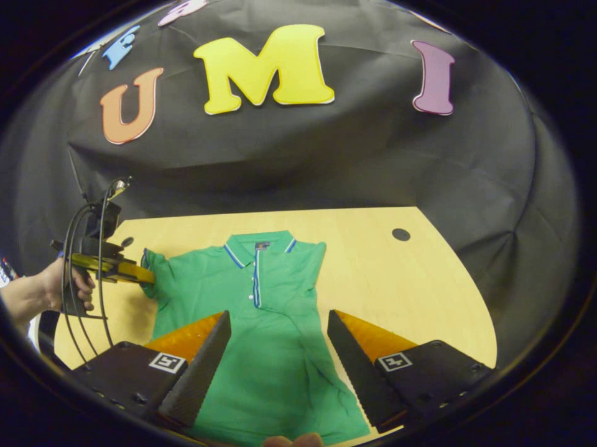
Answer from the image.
d_depth(point (169, 97), point (259, 323)): 6 centimetres
d_depth(point (366, 196), point (381, 355)): 54 centimetres
d_depth(point (395, 270), point (279, 338)): 12 centimetres
camera depth of point (131, 329): 24 centimetres
